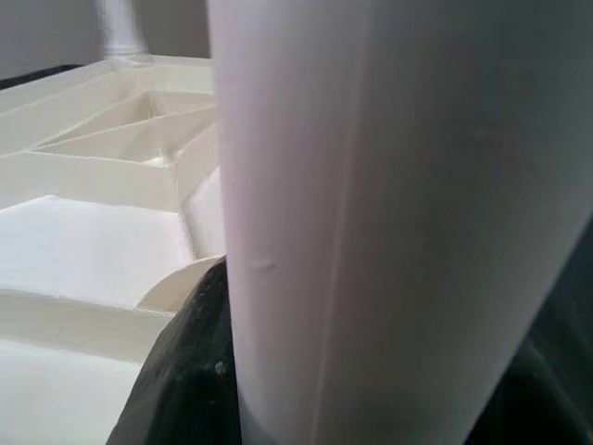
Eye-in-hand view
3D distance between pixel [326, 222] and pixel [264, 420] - 0.034 metres
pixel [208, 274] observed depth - 0.073 metres
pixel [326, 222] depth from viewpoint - 0.053 metres
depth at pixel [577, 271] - 0.068 metres
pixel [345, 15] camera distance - 0.041 metres
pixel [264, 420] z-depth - 0.060 metres
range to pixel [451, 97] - 0.044 metres
